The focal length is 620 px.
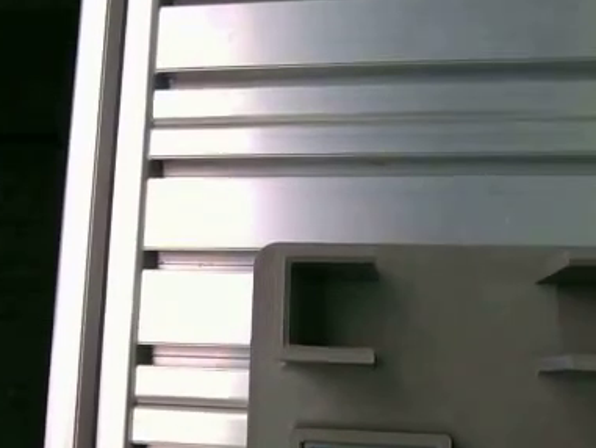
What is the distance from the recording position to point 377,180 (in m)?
0.251

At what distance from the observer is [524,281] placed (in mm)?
234

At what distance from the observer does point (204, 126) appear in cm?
26.4

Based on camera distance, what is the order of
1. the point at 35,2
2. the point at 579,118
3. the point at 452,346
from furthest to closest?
the point at 35,2
the point at 579,118
the point at 452,346

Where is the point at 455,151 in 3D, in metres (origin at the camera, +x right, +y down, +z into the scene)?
(0.063, -0.029, 0.253)

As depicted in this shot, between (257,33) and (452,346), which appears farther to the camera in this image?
(257,33)

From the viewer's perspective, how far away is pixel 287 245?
0.789ft

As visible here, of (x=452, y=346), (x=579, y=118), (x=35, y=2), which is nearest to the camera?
(x=452, y=346)

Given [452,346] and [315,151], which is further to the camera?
[315,151]

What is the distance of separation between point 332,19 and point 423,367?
14.7 cm

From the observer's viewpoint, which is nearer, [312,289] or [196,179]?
[312,289]

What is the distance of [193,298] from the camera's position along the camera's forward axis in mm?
247

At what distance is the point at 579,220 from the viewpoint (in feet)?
0.795

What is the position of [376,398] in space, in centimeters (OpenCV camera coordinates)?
(2.9, 6.5, 22.8)

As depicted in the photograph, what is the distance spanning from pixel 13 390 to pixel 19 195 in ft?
1.103

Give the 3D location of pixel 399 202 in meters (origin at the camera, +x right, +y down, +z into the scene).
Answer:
(0.040, -0.008, 0.249)

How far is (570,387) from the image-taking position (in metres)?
0.224

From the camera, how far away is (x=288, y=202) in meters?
0.253

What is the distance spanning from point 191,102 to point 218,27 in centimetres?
3.4

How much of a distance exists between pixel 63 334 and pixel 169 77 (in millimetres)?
117

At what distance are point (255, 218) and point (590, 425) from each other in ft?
0.485

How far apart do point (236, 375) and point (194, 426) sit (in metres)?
0.026

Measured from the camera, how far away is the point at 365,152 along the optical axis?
0.256 meters
